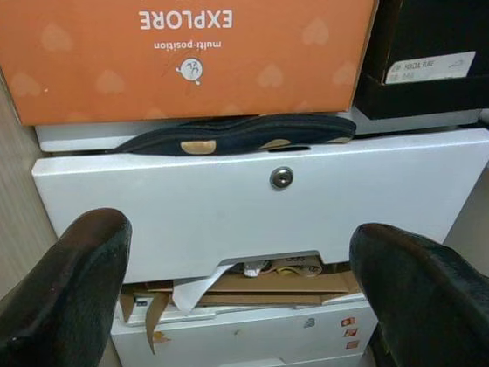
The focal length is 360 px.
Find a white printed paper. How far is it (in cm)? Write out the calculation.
Position in the image: (452, 65)
Endpoints: (387, 75), (471, 63)
Span in the image = sqrt((471 - 387)^2 + (75 - 63)^2) = 85 px
Real span ≈ 6.5 cm
Distance from the camera = focal length * real span / span in the image = 360 * 6.5 / 85 = 27.5 cm
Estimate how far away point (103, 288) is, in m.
0.079
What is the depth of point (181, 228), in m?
0.357
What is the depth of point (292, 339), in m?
0.573
